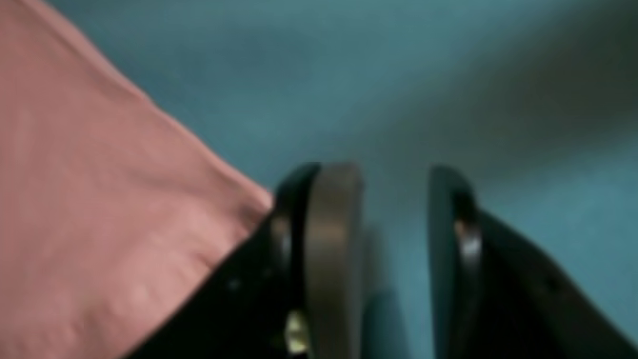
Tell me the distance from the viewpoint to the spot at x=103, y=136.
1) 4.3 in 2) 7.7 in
2) 7.7 in

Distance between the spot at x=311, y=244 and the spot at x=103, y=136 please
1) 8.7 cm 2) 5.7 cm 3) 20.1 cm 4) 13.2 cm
4) 13.2 cm

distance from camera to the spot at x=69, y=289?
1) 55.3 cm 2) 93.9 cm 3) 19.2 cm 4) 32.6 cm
3) 19.2 cm

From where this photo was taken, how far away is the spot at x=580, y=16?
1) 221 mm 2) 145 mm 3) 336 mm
2) 145 mm

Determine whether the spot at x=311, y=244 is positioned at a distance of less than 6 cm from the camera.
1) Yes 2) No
2) No

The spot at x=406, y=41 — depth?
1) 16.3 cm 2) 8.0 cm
1) 16.3 cm

